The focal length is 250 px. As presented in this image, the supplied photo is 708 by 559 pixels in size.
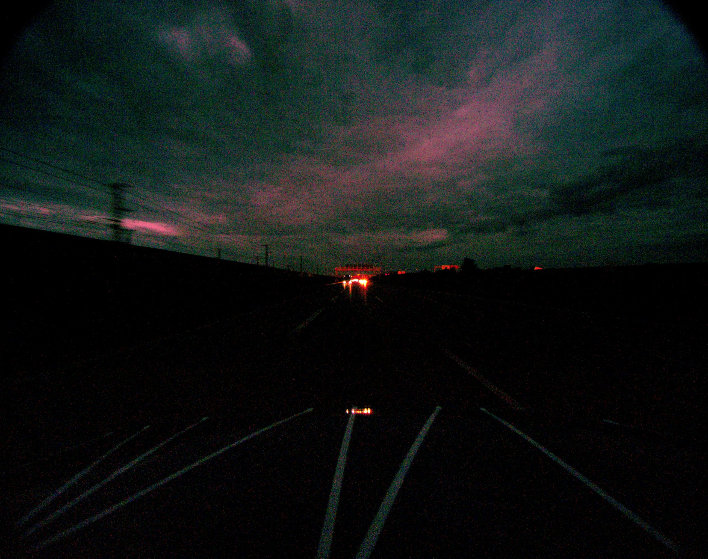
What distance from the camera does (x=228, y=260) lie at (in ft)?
137

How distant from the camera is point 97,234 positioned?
31.6m

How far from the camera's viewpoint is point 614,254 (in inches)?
1363

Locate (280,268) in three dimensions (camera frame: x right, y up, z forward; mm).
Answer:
(-21096, 3781, 70022)

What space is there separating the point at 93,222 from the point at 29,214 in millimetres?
5131

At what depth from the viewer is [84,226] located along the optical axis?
3156 cm

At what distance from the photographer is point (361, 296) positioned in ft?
81.2

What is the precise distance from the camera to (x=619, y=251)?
3413 centimetres

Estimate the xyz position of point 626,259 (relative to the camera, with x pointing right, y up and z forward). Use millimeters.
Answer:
(37044, 3047, 33951)

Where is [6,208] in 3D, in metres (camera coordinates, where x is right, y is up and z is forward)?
(-31.82, 6.68, 22.66)

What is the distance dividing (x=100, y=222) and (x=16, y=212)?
6.34 meters

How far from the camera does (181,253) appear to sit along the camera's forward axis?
3031cm

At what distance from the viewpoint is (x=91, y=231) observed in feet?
103

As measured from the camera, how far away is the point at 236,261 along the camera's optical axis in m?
44.4
